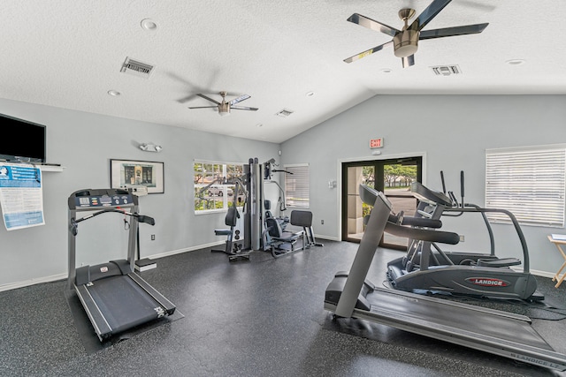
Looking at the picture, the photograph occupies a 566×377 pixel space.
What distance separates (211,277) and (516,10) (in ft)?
15.4

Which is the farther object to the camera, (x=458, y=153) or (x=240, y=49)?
(x=458, y=153)

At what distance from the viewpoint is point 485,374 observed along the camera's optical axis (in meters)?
1.88

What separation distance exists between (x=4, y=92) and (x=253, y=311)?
4437mm

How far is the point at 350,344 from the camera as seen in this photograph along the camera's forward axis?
2268mm

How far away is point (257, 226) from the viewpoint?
5246 mm

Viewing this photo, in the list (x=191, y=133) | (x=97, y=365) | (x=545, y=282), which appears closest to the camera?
(x=97, y=365)

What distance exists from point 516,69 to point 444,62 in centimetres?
83

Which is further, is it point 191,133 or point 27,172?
point 191,133

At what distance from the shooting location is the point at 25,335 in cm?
242

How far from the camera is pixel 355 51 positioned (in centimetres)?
329

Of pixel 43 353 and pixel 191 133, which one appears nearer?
pixel 43 353

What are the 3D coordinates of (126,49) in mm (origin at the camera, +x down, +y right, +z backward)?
(-1669, -1864, -2877)

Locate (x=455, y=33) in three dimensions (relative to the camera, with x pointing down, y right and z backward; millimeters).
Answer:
(-1289, 1439, -2006)

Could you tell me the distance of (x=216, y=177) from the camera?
6.09 m

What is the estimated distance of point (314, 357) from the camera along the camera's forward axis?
2107 mm

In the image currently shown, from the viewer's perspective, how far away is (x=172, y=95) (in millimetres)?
4000

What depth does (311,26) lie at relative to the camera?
9.16ft

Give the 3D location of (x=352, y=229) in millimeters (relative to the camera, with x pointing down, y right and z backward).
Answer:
(1096, 1831, -6355)

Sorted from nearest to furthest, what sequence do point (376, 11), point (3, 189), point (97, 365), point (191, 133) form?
1. point (97, 365)
2. point (376, 11)
3. point (3, 189)
4. point (191, 133)

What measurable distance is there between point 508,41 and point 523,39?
0.11m

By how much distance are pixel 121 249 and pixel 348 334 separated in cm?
423

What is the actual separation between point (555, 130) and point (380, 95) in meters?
2.92
